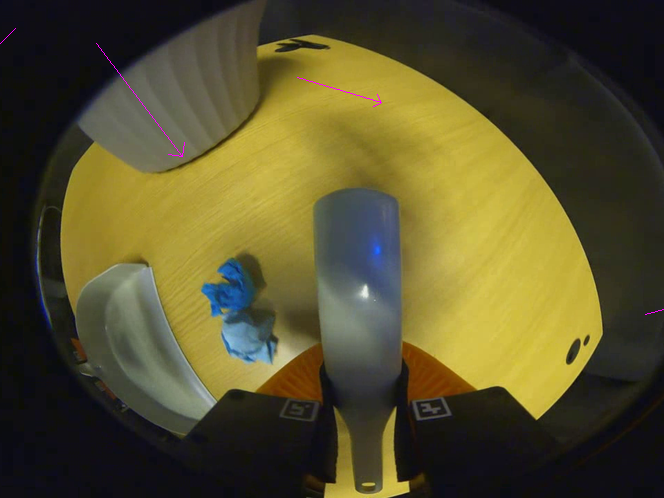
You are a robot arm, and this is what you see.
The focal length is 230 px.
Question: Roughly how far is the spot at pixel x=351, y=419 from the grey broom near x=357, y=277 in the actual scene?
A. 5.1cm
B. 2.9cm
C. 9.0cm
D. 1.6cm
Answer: C. 9.0cm

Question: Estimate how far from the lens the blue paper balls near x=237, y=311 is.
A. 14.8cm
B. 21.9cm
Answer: A. 14.8cm

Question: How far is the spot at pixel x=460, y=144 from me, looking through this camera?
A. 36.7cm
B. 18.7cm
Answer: B. 18.7cm

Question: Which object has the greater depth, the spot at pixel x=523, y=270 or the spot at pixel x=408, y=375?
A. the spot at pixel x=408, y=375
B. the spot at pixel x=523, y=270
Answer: B. the spot at pixel x=523, y=270

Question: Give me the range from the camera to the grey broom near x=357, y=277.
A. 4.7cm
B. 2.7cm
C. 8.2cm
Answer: C. 8.2cm

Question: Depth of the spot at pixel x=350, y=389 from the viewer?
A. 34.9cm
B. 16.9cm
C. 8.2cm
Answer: C. 8.2cm

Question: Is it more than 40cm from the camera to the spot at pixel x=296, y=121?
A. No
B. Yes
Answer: A. No

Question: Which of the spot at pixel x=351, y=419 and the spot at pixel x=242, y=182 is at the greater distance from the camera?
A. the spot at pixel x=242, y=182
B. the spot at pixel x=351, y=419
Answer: A. the spot at pixel x=242, y=182

